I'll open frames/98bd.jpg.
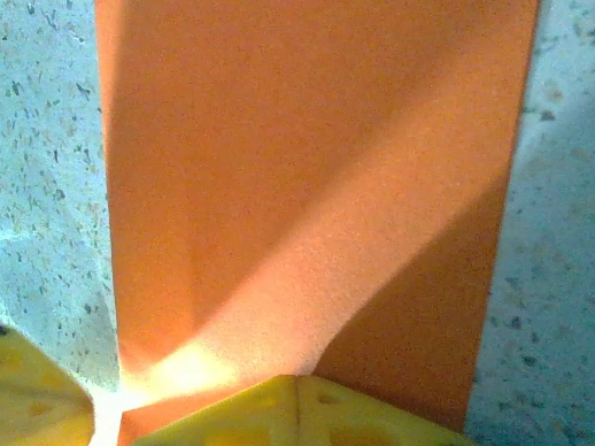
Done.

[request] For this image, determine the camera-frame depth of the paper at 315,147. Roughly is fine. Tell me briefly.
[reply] Maybe 8 centimeters.
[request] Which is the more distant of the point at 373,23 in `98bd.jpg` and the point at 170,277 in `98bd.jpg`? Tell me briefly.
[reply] Looks like the point at 170,277 in `98bd.jpg`.
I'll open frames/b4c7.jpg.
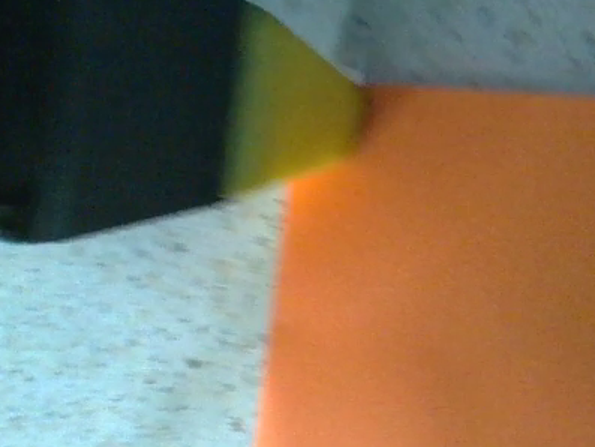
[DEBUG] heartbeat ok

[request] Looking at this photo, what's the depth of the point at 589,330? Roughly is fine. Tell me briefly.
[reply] 12 centimeters.
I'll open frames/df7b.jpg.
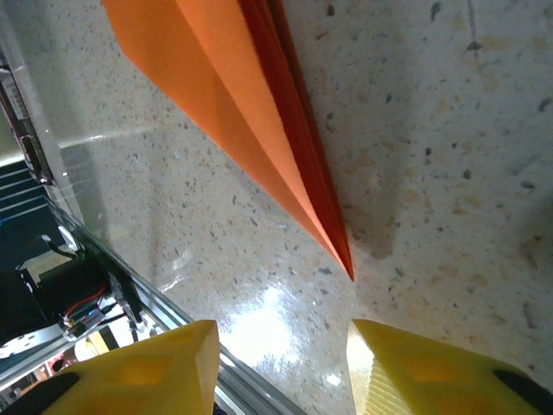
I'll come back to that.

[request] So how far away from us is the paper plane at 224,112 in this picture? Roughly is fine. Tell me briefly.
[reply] Maybe 11 centimeters.
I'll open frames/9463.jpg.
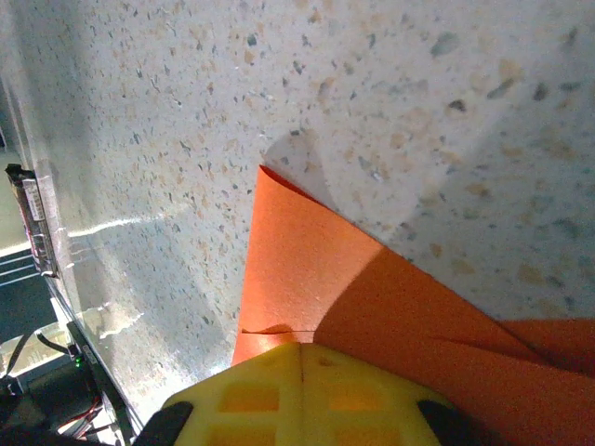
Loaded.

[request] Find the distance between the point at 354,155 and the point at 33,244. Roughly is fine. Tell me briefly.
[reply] Roughly 49 centimeters.
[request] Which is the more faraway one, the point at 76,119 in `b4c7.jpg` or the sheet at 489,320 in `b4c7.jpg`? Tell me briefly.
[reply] the sheet at 489,320 in `b4c7.jpg`
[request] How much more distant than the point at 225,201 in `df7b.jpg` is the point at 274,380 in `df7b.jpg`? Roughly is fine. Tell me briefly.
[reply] 4 centimeters.
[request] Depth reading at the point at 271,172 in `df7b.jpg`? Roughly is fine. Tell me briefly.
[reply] 10 centimeters or so.
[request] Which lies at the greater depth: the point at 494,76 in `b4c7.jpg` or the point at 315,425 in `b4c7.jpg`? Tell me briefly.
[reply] The point at 315,425 in `b4c7.jpg`, I'd say.
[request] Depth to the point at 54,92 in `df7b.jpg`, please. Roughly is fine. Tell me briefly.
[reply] Somewhere near 26 centimeters.
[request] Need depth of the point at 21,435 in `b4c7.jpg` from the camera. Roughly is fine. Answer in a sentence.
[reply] I'd estimate 24 centimeters.
